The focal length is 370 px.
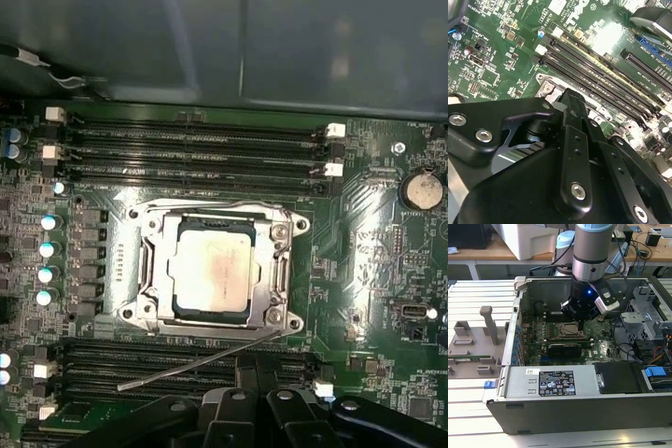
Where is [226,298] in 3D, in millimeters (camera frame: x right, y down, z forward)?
(1, 41, 203)

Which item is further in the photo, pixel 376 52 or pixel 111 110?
pixel 111 110

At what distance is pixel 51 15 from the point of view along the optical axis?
13.7 cm

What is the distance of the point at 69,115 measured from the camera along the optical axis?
20.0 cm

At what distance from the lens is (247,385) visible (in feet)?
0.41

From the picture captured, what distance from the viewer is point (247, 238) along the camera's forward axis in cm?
20.3

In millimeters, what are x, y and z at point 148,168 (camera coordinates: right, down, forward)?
(-42, -31, 211)

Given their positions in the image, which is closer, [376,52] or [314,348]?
[376,52]

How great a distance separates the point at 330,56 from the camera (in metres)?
0.15

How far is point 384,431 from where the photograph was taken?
0.315 feet

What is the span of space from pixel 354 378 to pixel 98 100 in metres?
0.22

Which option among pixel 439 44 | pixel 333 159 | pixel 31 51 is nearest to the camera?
pixel 439 44

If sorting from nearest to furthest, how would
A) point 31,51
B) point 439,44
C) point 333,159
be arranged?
point 439,44
point 31,51
point 333,159

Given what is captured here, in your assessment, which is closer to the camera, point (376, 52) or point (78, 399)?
point (376, 52)

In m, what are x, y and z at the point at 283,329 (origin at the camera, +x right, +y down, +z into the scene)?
(0.033, 0.059, 0.205)

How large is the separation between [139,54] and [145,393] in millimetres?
175

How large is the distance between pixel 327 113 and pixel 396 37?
8.0 centimetres

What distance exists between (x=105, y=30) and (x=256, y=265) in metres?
0.13

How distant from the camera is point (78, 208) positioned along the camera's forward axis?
213mm

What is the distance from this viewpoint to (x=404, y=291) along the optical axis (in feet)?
0.68

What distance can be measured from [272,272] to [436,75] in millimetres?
122

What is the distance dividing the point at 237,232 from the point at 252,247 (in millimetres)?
11

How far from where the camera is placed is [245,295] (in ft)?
0.67
